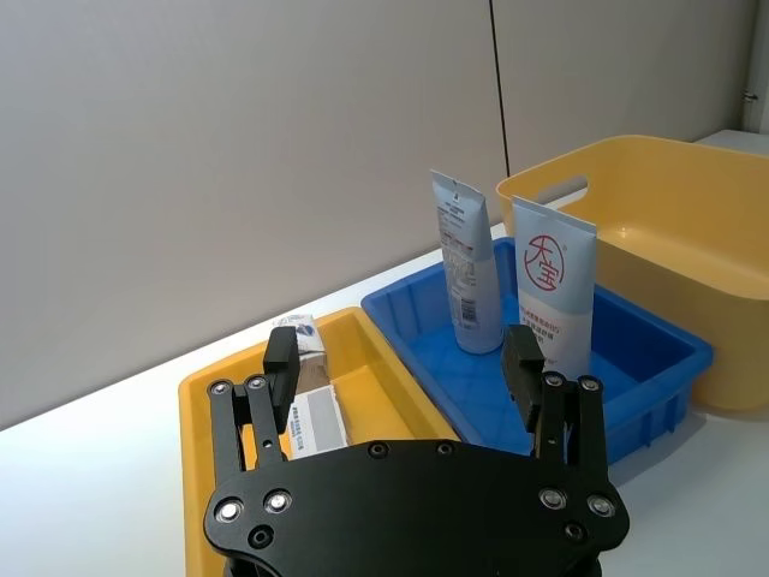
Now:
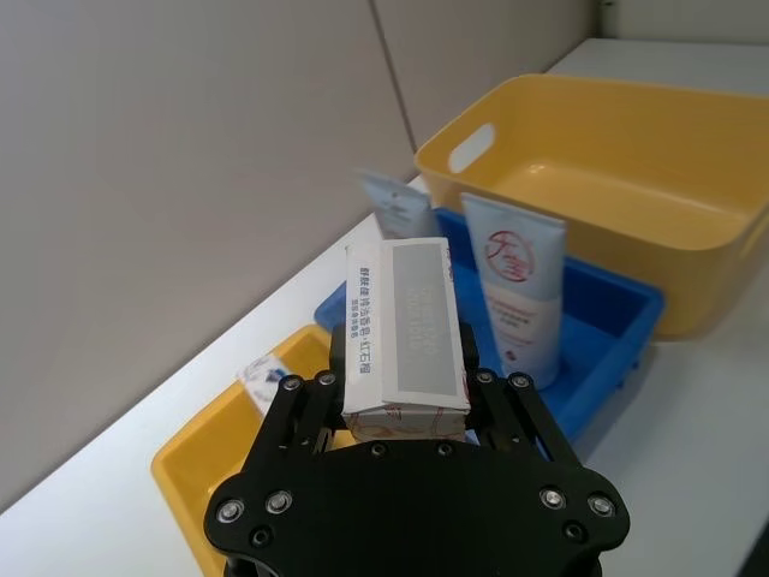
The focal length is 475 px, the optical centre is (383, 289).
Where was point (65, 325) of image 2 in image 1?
[162, 254]
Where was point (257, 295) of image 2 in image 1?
[328, 285]
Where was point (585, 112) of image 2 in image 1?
[683, 175]
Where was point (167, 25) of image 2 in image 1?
[312, 34]
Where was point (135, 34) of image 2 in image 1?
[285, 36]
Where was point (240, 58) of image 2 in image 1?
[366, 73]
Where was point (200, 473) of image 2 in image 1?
hidden
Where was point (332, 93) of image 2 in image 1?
[442, 123]
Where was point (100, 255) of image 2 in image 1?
[206, 205]
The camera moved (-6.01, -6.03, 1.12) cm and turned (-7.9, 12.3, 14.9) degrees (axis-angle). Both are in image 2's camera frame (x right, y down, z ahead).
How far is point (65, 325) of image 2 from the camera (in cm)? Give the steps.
In image 1: (162, 254)
Lens distortion: small
With the camera's turn undone = (162, 254) rotated by (7.9, -12.3, -14.9) degrees = (8, 260)
Disparity in y = 260 - 325 = -65 px
Pixels from centre = 260 - 289 = -29 px
Depth = (focal length * move down - pixels from centre * move ahead) / disparity = (475 * (-6.03) - (-29) * 1.12) / (-65) = (-2864.25 - (-32.48)) / (-65) = -2831.77 / (-65) = 43.6 cm
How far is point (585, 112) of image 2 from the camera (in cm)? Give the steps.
In image 1: (683, 175)
Lens distortion: small
With the camera's turn undone = (683, 175) rotated by (7.9, -12.3, -14.9) degrees = (524, 60)
Disparity in x = 524 - 585 = -61 px
Pixels from centre = 524 - 383 = 141 px
Depth = (focal length * move right - pixels from centre * move ahead) / disparity = (475 * (-6.01) - 141 * 1.12) / (-61) = (-2854.75 - 157.92) / (-61) = -3012.67 / (-61) = 49.4 cm
